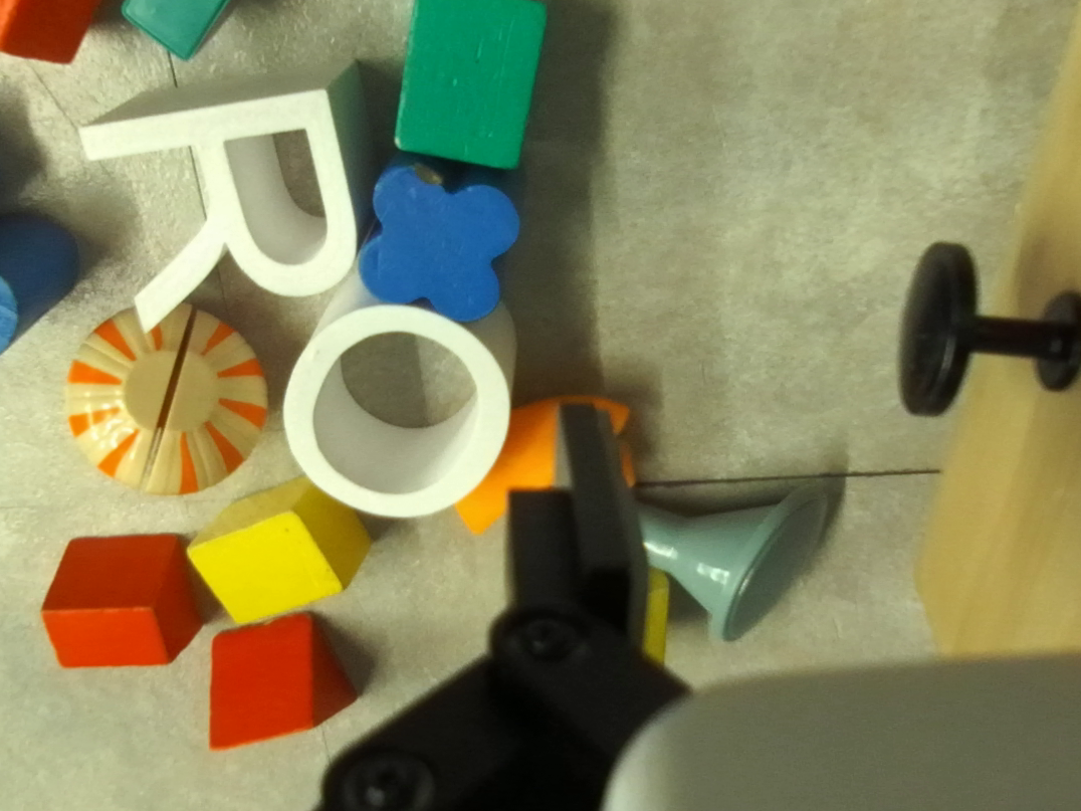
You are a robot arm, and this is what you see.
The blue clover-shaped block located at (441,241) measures 30 mm across.
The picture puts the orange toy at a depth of 314 mm.
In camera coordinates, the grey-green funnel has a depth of 304 mm.
